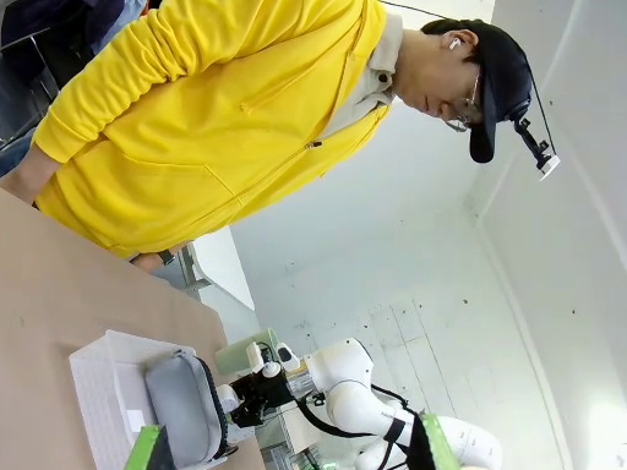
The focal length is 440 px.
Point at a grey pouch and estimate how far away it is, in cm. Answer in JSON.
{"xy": [181, 389], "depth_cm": 71.8}
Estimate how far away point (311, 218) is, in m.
2.92
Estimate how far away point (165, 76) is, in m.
0.57
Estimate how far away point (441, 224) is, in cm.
307.1
